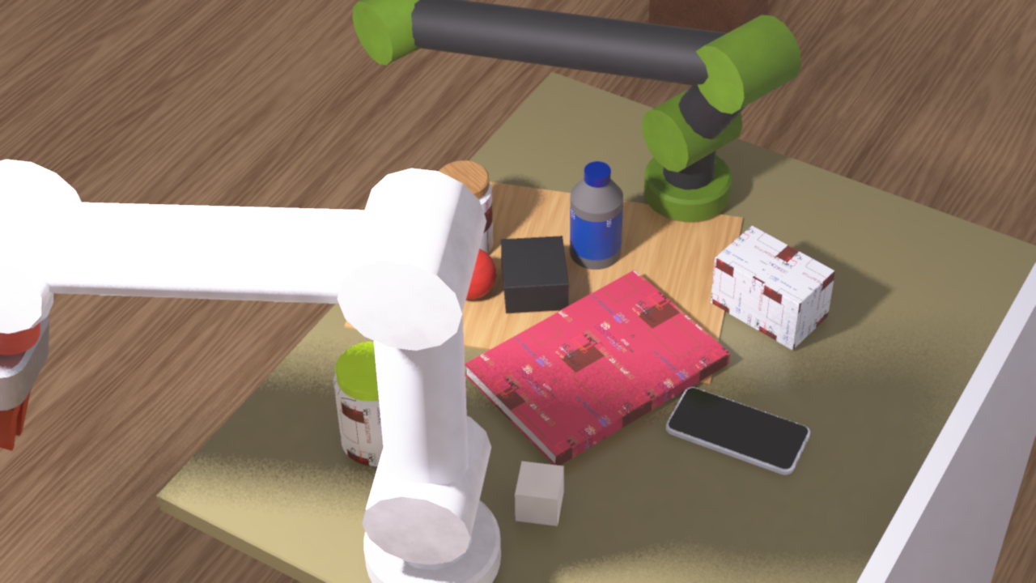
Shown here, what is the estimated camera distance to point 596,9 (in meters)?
3.703

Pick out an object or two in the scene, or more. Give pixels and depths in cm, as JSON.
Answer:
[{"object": "box", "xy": [772, 287], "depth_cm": 189.8}]

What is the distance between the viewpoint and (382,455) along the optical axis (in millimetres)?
1653

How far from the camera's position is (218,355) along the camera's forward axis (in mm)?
3015

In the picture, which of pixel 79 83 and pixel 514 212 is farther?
pixel 79 83

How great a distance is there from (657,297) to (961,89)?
1.746 m

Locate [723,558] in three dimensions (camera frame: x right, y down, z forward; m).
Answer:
(0.203, 0.264, 1.738)

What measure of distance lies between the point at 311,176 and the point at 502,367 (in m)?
1.521

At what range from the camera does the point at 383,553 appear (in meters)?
1.704

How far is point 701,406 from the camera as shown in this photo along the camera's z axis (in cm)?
186.8

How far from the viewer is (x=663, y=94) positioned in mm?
3500

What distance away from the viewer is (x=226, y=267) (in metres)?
1.439

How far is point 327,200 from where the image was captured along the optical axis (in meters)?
3.291

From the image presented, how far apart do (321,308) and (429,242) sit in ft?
5.640

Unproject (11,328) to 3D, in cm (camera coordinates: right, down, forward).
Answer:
(-43.4, 3.2, 150.5)

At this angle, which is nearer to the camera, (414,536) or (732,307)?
(414,536)

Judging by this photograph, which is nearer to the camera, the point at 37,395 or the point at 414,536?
the point at 414,536

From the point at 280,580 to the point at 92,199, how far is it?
973 mm
